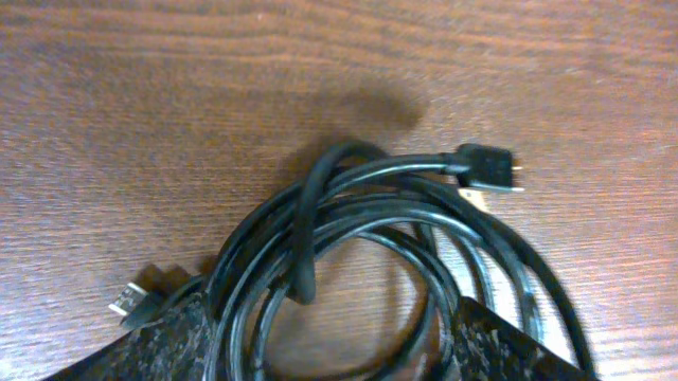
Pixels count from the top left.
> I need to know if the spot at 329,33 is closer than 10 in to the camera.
Yep
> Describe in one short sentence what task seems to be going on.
The gripper seems to be handling or picking up a coiled black cable on a wooden surface.
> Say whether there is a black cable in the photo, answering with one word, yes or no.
Yes
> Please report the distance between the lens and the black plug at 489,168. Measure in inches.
About 4.6 in
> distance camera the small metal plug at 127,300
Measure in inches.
About 5.0 in
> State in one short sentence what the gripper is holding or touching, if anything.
The dark shapes at the bottom edge, which may be the gripper's fingers, seem to be at the coiled black cable, but it isn't clear whether they are gripping it.
